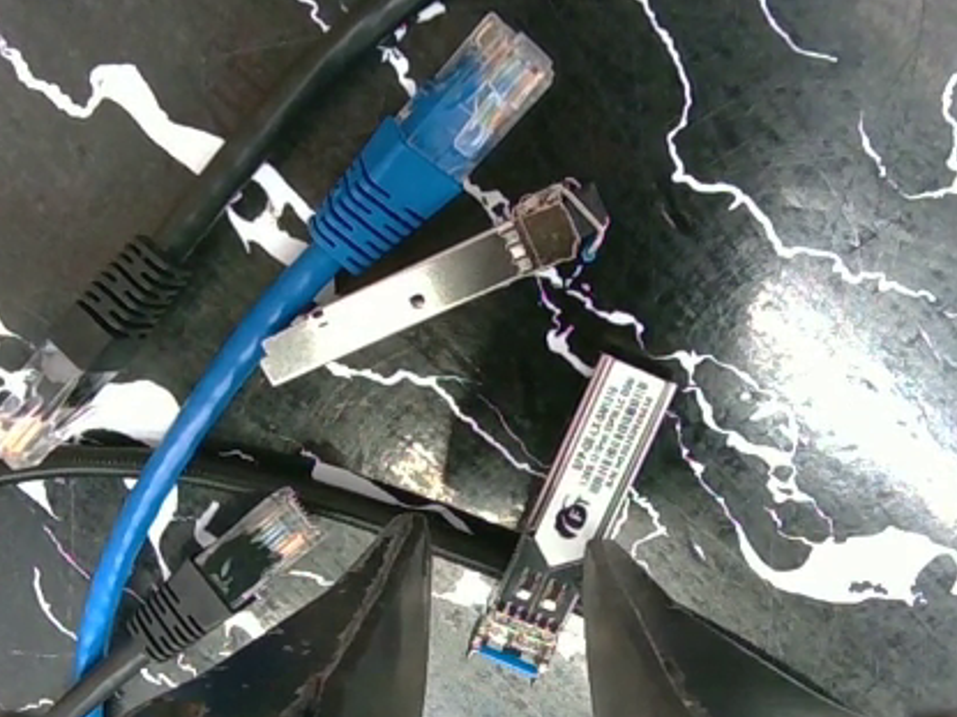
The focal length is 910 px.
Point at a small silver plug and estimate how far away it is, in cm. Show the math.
Position in the image: (593, 457)
Edge pixels: (504, 664), (639, 368)
Span in the image = sqrt((639 - 504)^2 + (664 - 368)^2) = 325 px
Actual span ≈ 5.5 cm
Distance from the camera = focal length * actual span / span in the image = 910 * 5.5 / 325 = 15.4 cm
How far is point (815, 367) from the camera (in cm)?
14.8
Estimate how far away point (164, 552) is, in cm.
17.8
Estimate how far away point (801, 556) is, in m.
0.160
